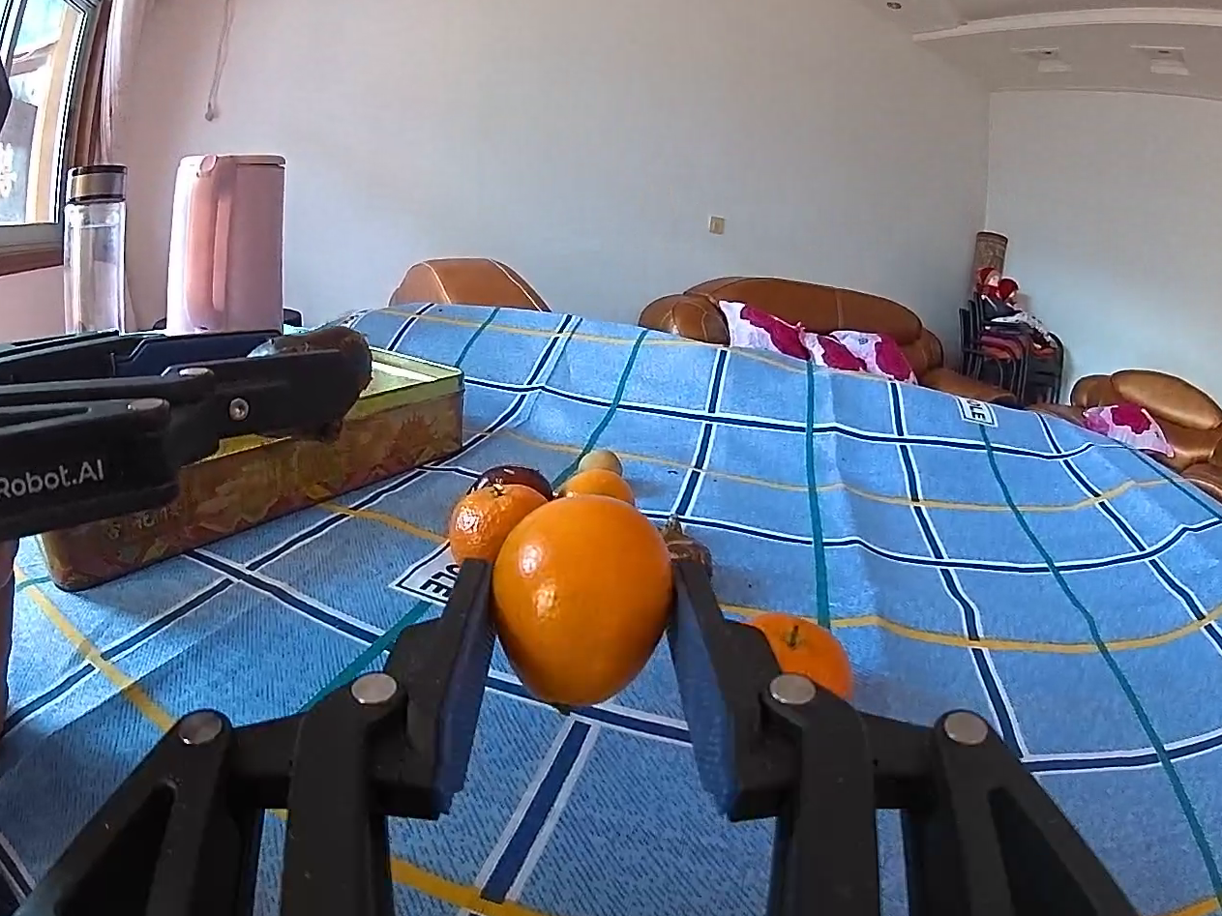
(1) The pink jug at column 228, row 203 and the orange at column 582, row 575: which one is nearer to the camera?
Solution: orange
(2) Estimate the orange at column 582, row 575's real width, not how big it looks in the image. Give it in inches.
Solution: 1.3
